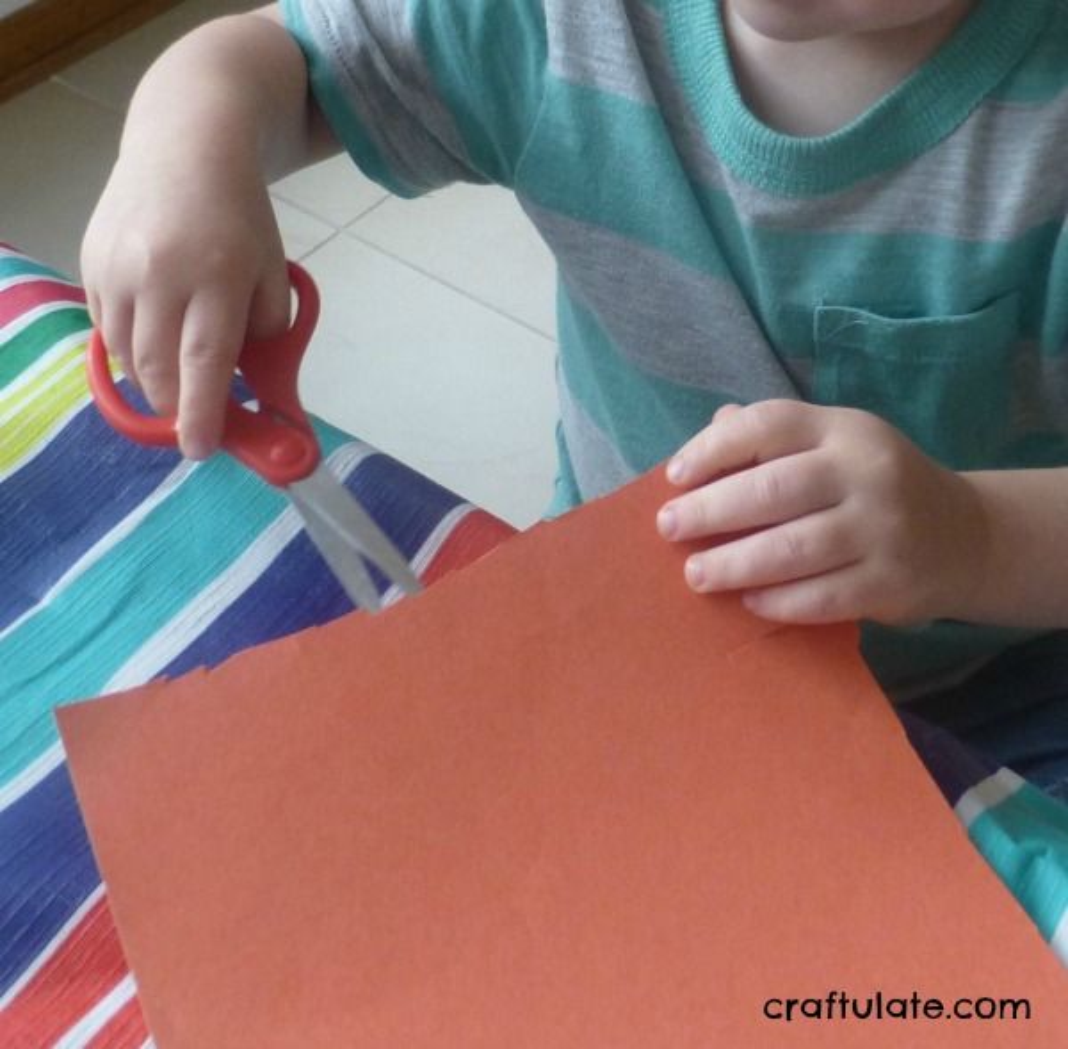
(1) At what distance from the camera does the scissors at pixel (278, 447) appear? Reply in plain English.
Solution: 23.1 inches, roughly.
(2) At what distance from the camera does the surface at (315, 841) appear? Reply in plain English.
Solution: 21.3 inches, roughly.
(3) At what distance from the camera does the surface at (752, 107) appear? Reply in plain English.
Solution: 26.7 inches, roughly.
(4) At what distance from the camera does the surface at (862, 394) appear? Reply in plain English.
Solution: 28.3 inches, roughly.
